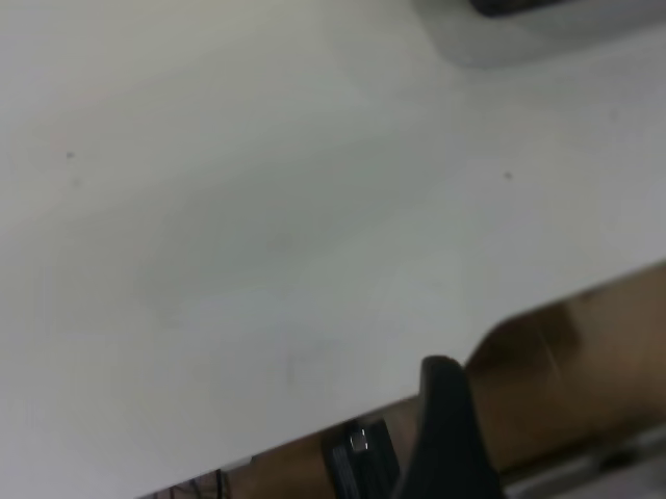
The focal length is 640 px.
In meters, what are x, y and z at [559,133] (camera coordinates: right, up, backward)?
(0.150, 0.085, -0.439)

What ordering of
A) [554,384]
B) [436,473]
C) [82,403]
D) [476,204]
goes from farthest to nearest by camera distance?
1. [554,384]
2. [476,204]
3. [82,403]
4. [436,473]

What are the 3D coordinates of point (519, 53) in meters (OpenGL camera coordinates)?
(0.127, 0.144, -0.454)

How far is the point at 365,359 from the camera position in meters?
0.40

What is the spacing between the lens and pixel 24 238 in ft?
1.38

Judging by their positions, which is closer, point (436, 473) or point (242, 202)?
point (436, 473)

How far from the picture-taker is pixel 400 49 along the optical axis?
1.492ft

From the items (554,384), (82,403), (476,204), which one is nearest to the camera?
(82,403)

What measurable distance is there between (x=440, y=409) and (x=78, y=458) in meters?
0.34

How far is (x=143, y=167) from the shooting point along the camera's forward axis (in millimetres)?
433

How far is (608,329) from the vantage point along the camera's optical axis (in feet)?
4.07

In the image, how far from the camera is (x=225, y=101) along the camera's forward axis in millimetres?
445

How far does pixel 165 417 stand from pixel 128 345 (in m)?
0.05

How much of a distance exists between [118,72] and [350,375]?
0.27 meters

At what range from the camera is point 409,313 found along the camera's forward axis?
407mm

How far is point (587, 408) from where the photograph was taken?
1.25 m

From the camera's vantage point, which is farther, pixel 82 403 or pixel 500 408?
pixel 500 408

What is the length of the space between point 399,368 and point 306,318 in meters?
0.29

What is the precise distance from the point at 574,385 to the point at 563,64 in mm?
929

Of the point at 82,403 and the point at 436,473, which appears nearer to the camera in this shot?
the point at 436,473

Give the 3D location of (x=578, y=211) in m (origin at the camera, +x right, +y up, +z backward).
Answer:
(0.158, 0.030, -0.425)

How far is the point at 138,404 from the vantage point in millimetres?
394

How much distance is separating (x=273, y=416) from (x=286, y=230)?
0.393 ft
